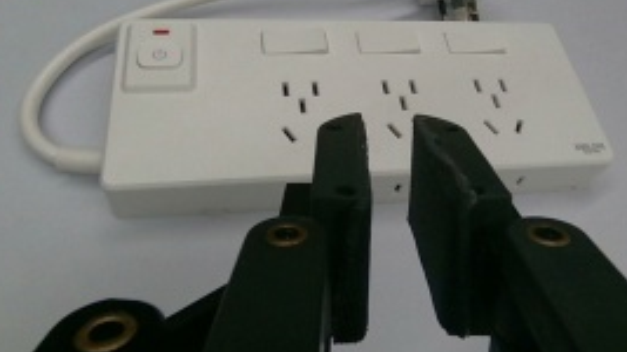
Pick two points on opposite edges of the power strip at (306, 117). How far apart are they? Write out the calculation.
Physical span ≈ 20.8 cm
Opposite edges: (111, 117), (595, 117)
Span in pixels = 595 - 111 = 484 px
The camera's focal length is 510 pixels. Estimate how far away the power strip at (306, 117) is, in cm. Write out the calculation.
Depth = focal length · physical span / span in pixels = 510 · 20.8 / 484 = 21.9 cm
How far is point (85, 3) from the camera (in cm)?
26.0
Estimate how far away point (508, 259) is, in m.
0.075
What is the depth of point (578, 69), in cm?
28.4
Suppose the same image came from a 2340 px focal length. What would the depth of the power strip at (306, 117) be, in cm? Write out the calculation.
Depth = focal length · physical span / span in pixels = 2340 · 20.8 / 484 = 100.6 cm
